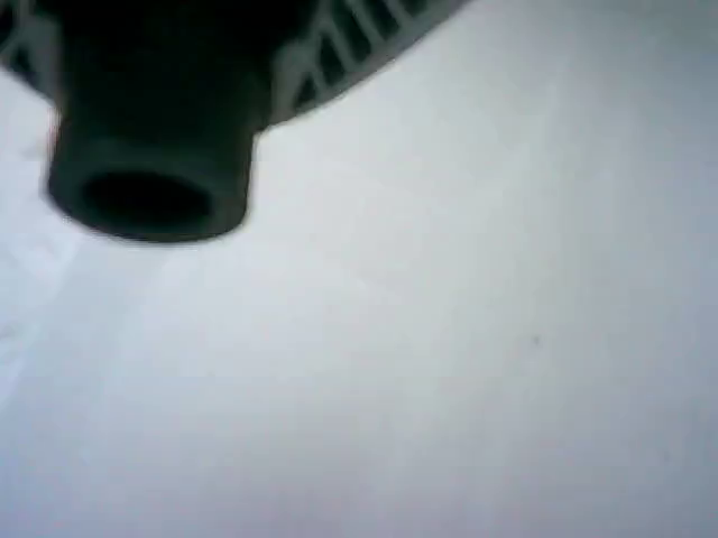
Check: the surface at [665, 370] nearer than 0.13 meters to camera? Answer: No.
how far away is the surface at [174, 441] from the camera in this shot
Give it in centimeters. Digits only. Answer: 23.2
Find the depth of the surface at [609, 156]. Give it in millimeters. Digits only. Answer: 229
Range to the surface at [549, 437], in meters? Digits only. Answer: 0.245
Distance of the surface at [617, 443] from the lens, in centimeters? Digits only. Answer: 24.7
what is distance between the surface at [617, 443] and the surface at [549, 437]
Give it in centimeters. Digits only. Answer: 3.4
